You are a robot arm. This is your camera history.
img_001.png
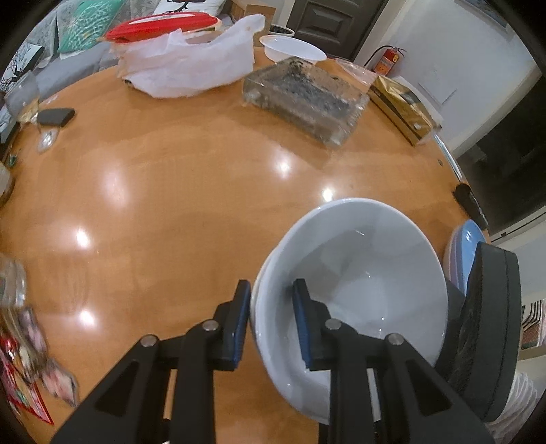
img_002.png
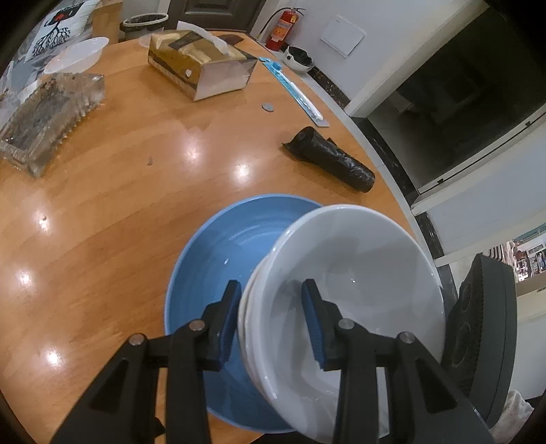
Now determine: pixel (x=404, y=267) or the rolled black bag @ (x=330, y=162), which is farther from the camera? the rolled black bag @ (x=330, y=162)
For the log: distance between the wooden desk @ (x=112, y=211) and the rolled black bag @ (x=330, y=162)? 25.6 cm
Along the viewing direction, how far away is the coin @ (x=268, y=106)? 28.2 cm
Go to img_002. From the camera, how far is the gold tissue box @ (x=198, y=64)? 17.8 cm
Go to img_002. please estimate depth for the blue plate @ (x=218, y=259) 15.6 cm
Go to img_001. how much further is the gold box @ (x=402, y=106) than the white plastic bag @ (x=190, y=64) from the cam 12.2 cm
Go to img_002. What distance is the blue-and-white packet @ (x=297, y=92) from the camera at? 32.5 cm
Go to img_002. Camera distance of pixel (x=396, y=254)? 13.8 cm
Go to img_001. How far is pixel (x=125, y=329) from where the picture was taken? 12.8 cm
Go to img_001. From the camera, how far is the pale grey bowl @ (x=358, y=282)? 14.2 cm
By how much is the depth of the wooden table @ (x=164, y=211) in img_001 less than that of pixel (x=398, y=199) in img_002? 108.4 cm
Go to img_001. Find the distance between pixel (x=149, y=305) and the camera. 14.2 cm
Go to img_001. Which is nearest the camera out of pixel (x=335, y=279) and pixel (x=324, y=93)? pixel (x=335, y=279)
